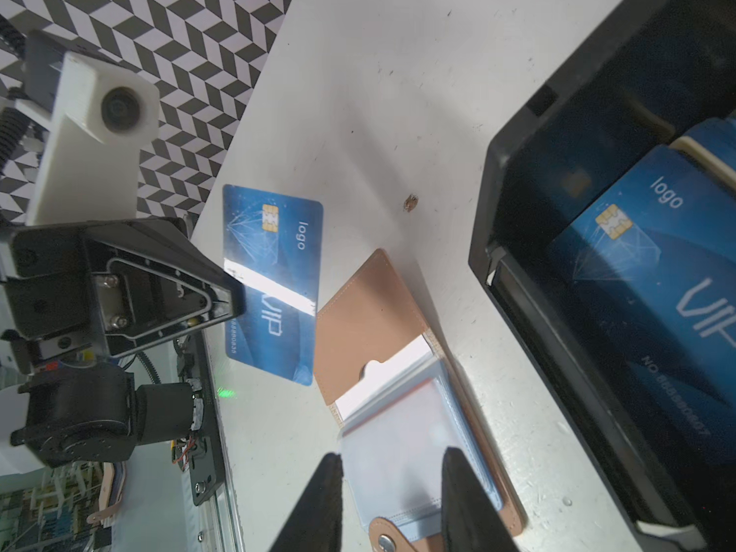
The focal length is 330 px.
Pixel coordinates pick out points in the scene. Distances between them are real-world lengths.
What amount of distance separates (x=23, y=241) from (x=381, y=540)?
228 mm

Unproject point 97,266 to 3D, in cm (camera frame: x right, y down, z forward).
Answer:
(-14.2, -0.4, 17.2)

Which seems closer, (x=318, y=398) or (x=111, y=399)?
(x=318, y=398)

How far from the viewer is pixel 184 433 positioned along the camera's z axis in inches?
14.95

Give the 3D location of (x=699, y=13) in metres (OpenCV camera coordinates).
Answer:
(0.081, -0.061, 0.084)

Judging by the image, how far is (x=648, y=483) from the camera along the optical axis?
0.097m

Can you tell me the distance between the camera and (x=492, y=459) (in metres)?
0.161

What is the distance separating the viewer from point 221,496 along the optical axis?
13.13 inches

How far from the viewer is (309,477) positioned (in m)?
0.246

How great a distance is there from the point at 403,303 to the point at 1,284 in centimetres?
20.2

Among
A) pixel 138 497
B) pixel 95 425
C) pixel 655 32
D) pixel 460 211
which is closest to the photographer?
pixel 655 32

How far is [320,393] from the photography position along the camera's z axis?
0.804 ft

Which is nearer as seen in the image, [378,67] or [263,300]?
[263,300]

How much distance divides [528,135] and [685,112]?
2.56 inches

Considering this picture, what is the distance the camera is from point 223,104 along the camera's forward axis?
505mm

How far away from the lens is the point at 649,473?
9.7 centimetres

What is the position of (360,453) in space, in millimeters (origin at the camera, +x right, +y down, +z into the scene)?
(-5, 106, 209)

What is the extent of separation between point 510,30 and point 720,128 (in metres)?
0.115

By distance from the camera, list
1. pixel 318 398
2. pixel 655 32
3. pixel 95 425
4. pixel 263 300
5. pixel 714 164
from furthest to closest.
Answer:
pixel 95 425
pixel 318 398
pixel 263 300
pixel 714 164
pixel 655 32

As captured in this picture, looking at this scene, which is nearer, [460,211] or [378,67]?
[460,211]

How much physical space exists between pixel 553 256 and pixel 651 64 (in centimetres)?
6.9

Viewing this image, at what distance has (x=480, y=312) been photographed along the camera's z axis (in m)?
0.175

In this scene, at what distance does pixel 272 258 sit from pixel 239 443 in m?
0.244
